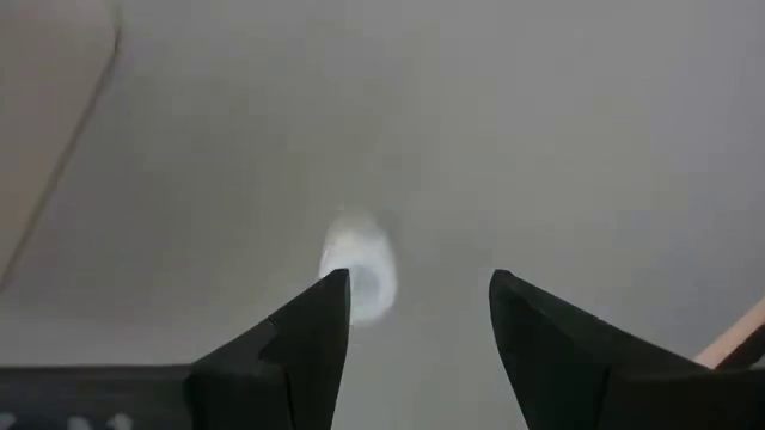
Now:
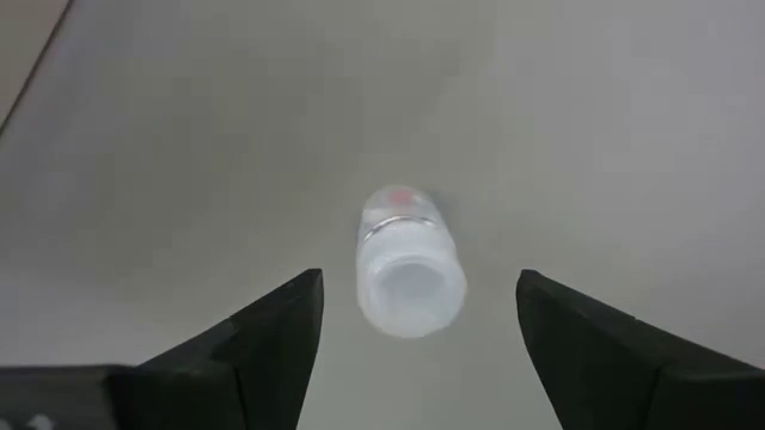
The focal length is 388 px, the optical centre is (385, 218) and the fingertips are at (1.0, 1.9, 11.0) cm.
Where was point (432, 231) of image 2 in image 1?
[382, 249]
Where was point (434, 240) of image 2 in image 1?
[383, 255]
